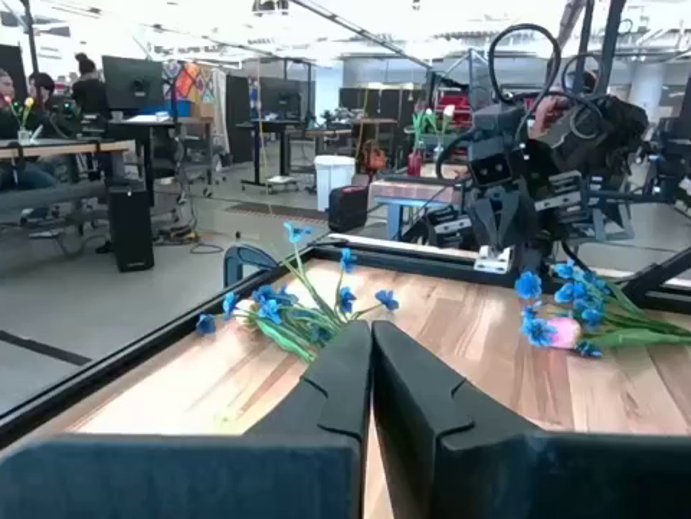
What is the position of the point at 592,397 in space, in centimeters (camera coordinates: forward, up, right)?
(44.9, -13.1, 23.5)

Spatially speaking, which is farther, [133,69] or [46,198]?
[133,69]

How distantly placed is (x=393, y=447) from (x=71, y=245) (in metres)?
4.385

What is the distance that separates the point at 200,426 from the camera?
0.386 m

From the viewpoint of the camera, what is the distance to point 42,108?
11.420 ft

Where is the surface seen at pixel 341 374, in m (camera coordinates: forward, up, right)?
(0.076, -0.019, -0.001)

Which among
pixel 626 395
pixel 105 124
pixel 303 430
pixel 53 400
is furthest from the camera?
pixel 105 124

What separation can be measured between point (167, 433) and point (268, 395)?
95 millimetres

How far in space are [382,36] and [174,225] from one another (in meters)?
2.907

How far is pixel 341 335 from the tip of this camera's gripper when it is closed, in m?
0.018

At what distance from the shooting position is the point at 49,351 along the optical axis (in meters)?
2.251

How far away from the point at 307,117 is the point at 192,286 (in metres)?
2.813

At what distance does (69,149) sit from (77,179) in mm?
476

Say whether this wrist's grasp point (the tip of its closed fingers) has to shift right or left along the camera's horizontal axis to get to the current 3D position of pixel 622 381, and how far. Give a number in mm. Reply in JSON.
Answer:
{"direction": "right", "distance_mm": 276}

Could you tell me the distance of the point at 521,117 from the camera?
57.5 centimetres

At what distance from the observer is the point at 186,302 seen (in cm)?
291.3

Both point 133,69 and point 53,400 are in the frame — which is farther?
point 133,69

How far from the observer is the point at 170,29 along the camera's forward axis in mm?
4854

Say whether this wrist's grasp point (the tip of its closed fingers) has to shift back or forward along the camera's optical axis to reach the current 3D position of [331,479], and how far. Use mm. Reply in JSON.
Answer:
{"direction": "back", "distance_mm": 75}

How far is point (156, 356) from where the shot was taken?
1.617 feet

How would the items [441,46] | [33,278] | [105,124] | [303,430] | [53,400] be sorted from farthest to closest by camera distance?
[441,46] → [105,124] → [33,278] → [53,400] → [303,430]

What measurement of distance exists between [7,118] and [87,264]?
1162 millimetres

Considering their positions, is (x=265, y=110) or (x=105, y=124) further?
(x=265, y=110)

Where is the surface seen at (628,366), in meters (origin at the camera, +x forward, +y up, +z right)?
(0.506, -0.115, 0.304)

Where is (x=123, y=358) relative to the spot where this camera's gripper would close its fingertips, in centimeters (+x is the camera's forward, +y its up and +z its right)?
(35.4, -8.0, -23.2)

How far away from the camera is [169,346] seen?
1.688ft

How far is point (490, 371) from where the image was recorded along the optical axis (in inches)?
19.25
